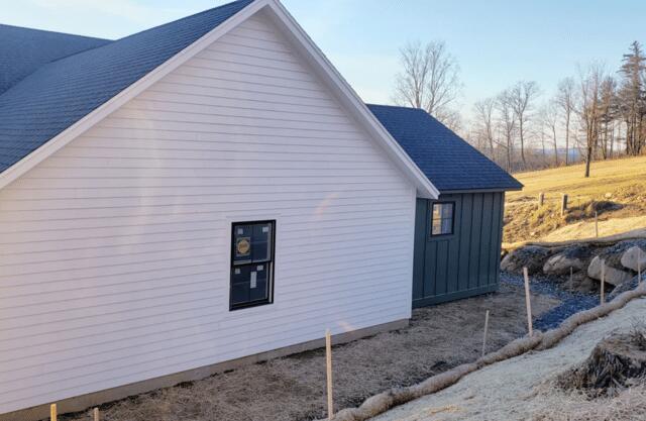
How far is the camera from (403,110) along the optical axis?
16.6m

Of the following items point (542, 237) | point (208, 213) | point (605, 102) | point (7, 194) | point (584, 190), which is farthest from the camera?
point (605, 102)

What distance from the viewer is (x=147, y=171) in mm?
7887

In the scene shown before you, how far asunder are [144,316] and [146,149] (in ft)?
7.83

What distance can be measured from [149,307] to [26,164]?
262 centimetres

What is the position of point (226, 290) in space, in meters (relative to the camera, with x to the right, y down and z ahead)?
(-1.54, 1.27, 8.84)

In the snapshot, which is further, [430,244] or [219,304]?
[430,244]

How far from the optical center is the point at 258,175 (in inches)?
360

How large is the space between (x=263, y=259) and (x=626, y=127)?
192 feet

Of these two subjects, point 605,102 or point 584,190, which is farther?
point 605,102

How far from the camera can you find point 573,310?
43.9 feet

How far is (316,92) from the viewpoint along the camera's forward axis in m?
9.84

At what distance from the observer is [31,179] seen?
22.6 ft

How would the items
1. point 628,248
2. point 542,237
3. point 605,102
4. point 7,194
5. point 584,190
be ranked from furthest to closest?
point 605,102, point 584,190, point 542,237, point 628,248, point 7,194

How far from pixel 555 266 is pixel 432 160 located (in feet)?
19.9

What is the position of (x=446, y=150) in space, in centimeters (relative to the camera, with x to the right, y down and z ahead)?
(337, -162, 1509)

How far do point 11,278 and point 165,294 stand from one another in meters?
2.06

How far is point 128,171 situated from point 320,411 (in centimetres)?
427

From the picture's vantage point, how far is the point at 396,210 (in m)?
11.5

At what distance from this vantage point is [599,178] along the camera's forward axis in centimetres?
3800

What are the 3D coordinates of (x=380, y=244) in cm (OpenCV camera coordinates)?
(116, 70, 1121)

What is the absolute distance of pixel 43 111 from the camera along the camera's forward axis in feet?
28.4

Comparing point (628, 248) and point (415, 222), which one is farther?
point (628, 248)
